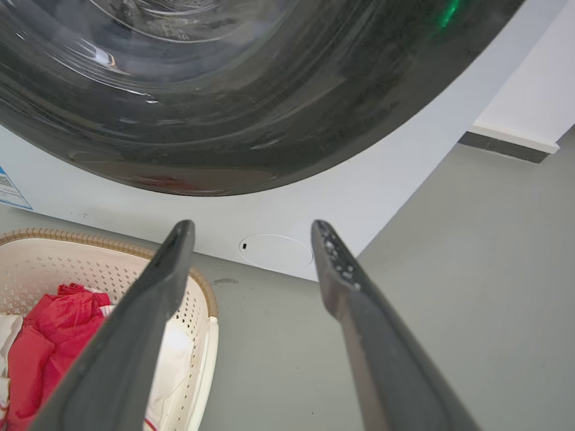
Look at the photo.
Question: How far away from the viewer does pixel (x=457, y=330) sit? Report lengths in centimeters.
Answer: Approximately 53.4 centimeters.

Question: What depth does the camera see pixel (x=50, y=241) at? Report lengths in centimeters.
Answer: It's 33.3 centimeters away.

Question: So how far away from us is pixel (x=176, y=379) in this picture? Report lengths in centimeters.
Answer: Around 37.8 centimeters.

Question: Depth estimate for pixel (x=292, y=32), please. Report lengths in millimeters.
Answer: Maybe 196 millimeters.

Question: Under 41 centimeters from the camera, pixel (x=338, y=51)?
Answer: Yep

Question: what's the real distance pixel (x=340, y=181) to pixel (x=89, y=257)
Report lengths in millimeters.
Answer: Around 321 millimeters.

